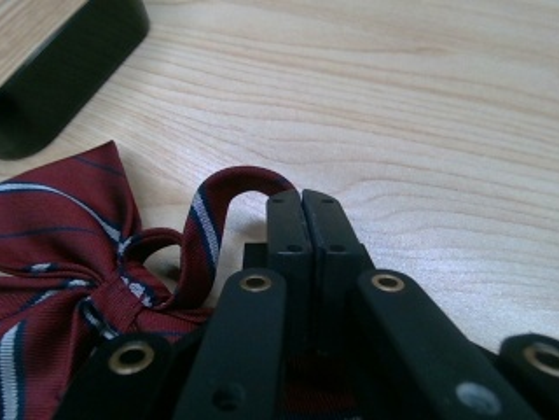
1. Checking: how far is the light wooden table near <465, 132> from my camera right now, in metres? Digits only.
0.141
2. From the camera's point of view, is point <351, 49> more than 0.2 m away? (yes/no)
No
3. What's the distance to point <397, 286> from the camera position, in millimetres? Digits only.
73
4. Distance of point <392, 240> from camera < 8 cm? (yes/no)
No
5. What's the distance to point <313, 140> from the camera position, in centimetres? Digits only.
14.3
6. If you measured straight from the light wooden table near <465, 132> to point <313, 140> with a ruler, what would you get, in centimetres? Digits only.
5.6
